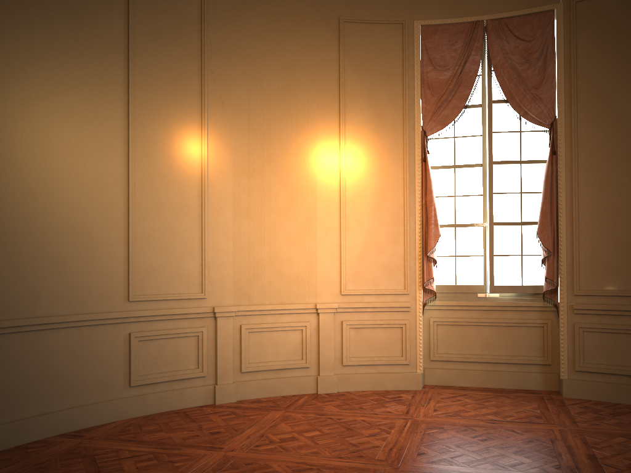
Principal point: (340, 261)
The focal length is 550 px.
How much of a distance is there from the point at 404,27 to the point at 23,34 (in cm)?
345

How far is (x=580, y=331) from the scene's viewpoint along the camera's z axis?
16.8ft

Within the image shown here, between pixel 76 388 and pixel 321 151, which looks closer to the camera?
pixel 76 388

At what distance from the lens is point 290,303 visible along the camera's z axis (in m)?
5.37

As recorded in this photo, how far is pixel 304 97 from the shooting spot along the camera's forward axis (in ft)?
17.9

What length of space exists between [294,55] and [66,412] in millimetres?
3800

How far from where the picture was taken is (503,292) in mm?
5502

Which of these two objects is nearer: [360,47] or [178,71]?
[178,71]

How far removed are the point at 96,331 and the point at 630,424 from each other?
4.28 meters

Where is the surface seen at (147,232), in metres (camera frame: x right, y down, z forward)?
(-1.66, -0.25, 4.69)

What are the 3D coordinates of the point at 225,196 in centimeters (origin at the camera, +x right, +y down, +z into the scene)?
(-108, -61, 511)

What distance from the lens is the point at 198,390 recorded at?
194 inches

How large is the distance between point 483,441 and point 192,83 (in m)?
3.89

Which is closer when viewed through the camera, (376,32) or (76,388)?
(76,388)

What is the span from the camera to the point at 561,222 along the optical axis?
205 inches

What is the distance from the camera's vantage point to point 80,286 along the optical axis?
4.27m

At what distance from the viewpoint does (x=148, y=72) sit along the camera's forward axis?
4.72 meters

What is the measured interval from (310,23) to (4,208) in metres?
3.33

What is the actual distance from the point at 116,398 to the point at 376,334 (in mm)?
2472

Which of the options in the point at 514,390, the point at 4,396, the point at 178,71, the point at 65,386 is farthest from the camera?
the point at 514,390

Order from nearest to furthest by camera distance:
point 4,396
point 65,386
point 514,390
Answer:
point 4,396
point 65,386
point 514,390

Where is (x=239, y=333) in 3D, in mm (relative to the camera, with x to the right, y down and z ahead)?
(-958, 679, 5165)

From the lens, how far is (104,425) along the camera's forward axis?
14.2 feet
